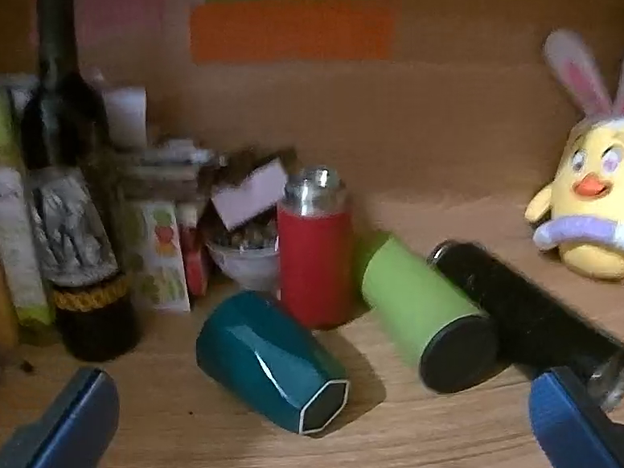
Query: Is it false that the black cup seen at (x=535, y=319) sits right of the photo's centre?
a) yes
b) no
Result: b
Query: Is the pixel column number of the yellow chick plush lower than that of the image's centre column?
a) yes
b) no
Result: b
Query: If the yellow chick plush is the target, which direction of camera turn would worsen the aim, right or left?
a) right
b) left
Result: b
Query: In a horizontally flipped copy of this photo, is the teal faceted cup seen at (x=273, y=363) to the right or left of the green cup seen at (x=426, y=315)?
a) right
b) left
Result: a
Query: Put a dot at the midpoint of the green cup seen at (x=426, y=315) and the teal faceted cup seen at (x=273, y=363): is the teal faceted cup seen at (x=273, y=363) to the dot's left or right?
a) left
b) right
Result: a
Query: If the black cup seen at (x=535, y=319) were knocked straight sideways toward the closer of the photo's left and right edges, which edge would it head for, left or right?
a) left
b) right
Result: b
